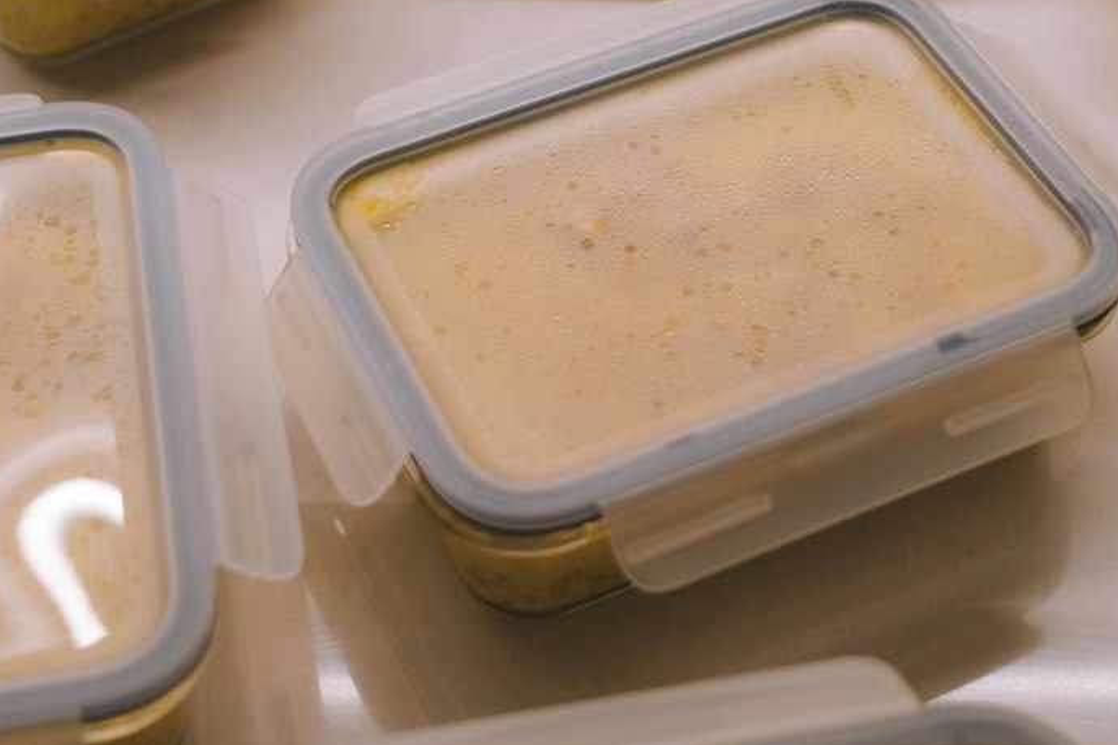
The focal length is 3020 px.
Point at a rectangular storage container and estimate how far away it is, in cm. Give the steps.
Position in the image: (691, 292)
Opposite edges: (289, 372), (1102, 196)
Span in the image = √((1102 − 289)² + (372 − 196)²) = 832 px
Real span ≈ 20.0 cm
Depth = focal length × real span ÷ span in the image = 3020 × 20.0 ÷ 832 = 72.6 cm
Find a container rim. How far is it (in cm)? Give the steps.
Position in the image: (760, 416)
Opposite edges: (343, 328), (1082, 175)
Span in the image = √((1082 − 343)² + (328 − 175)²) = 755 px
Real span ≈ 18.0 cm
Depth = focal length × real span ÷ span in the image = 3020 × 18.0 ÷ 755 = 72.0 cm
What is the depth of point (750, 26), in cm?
78.3
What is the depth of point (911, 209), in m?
0.742
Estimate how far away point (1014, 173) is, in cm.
74.8
